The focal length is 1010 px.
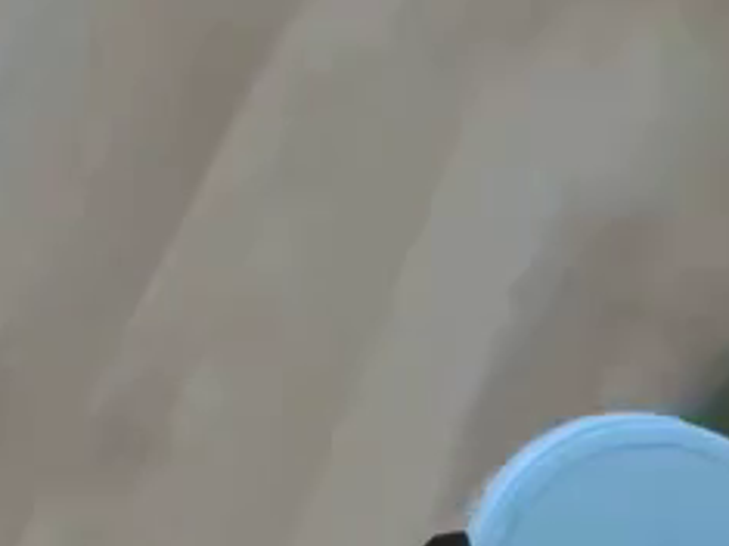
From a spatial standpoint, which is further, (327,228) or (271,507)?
(327,228)

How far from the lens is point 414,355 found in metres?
0.41

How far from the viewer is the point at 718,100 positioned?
1.476 ft

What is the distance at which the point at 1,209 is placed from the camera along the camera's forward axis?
1.462 feet

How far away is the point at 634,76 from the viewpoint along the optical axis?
0.46 metres

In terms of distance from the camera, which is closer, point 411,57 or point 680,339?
point 680,339

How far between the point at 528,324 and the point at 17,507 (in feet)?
0.68

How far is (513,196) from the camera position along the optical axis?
1.425ft

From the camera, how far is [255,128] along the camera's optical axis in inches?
17.96

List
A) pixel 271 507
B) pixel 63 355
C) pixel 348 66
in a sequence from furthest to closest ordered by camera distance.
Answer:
1. pixel 348 66
2. pixel 63 355
3. pixel 271 507

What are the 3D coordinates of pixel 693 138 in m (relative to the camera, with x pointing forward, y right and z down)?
(0.441, 0.147, -0.061)

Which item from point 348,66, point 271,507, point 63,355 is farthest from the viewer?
point 348,66

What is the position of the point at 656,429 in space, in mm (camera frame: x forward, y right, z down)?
(91, 27, 15)

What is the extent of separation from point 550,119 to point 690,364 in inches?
5.05

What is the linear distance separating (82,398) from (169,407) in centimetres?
3.3

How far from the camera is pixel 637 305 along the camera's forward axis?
16.05 inches

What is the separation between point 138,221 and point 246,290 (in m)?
0.06

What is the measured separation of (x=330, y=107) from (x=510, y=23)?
9.3 cm

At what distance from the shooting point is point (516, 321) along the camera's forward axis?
0.41 m

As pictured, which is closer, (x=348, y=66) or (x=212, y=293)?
(x=212, y=293)

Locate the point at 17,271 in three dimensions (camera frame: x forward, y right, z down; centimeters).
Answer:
(43.2, -13.6, 0.1)

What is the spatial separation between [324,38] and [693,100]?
0.555ft

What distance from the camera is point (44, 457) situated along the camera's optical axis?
396 mm
